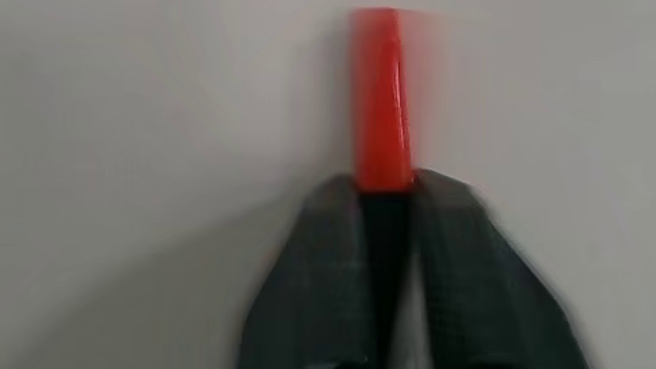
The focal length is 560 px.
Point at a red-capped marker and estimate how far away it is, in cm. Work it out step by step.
Location: (376, 55)
Opposite edges: (377, 8), (384, 190)
Size in pixels = sqrt((384 - 377)^2 + (190 - 8)^2) = 182 px
Real size: about 3.3 cm
Depth = focal length * real size / size in pixels = 560 * 3.3 / 182 = 10.2 cm
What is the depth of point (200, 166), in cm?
9.8
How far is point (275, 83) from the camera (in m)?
0.099
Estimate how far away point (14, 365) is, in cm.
9.5
